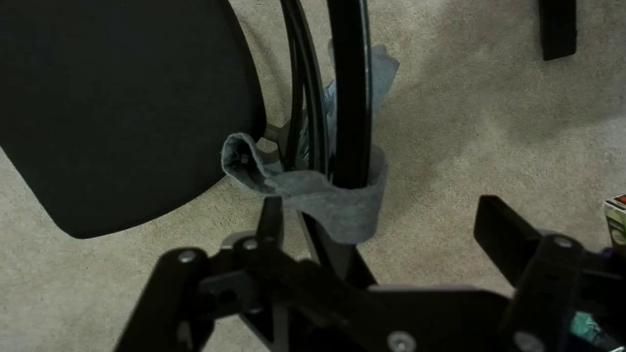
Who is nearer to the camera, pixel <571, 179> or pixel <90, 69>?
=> pixel <90, 69>
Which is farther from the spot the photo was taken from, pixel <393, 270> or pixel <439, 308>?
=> pixel <393, 270>
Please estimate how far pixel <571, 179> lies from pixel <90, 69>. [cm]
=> 125.4 centimetres
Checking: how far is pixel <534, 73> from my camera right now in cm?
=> 99.4 centimetres
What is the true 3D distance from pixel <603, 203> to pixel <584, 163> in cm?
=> 15.6 centimetres
